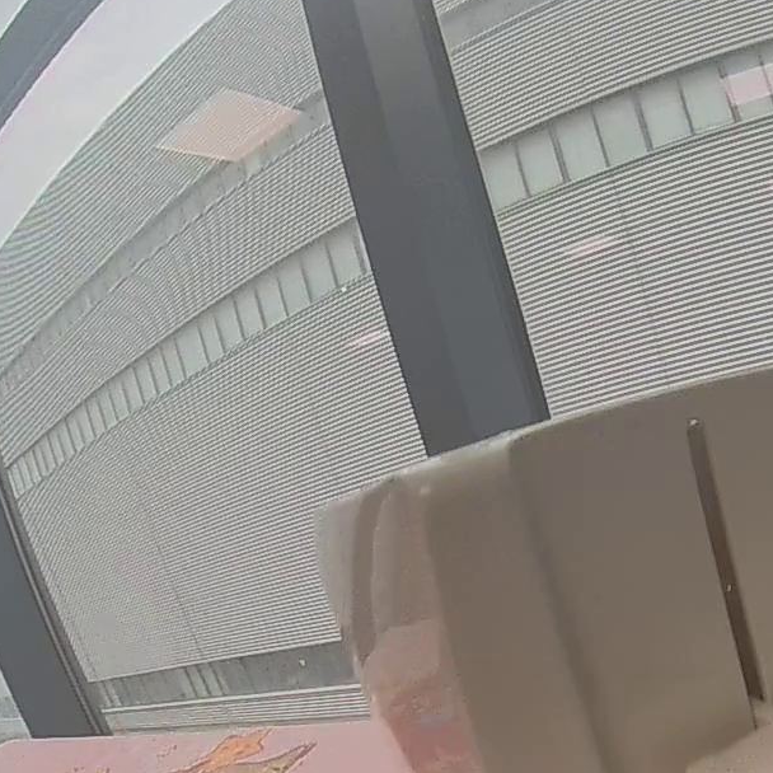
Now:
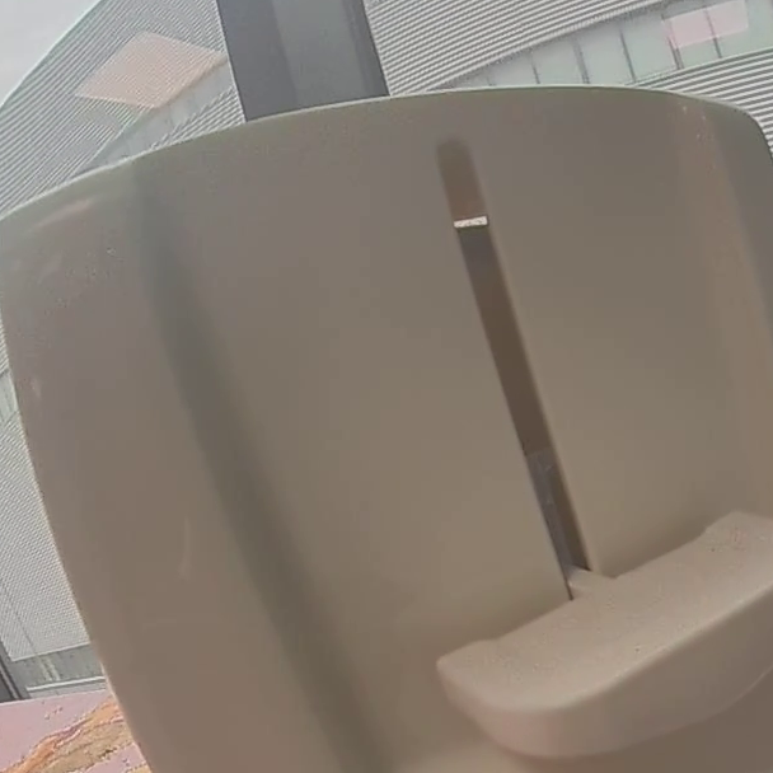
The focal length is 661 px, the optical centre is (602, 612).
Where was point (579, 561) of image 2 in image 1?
[759, 695]
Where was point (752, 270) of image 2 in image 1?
out of view
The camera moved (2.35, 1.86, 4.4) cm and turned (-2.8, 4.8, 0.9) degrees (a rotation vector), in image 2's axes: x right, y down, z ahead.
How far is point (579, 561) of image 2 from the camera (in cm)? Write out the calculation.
Match in image 1: (759, 695)
Lens distortion: small
With the camera's turn undone = (759, 695) rotated by (2.8, -4.8, -0.9) degrees = (702, 659)
Parallax in x = 702 - 579 = 123 px
Pixels from centre = 702 - 602 = 100 px
Depth = (focal length * move right - pixels from centre * move ahead) / parallax = (661 * 2.35 - 100 * 4.4) / 123 = (1553.35 - 440) / 123 = 1113.35 / 123 = 9.1 cm
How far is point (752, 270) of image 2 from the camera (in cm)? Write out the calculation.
Match in image 1: out of view, so can't triangulate
Depth by eye: about 9.2 cm
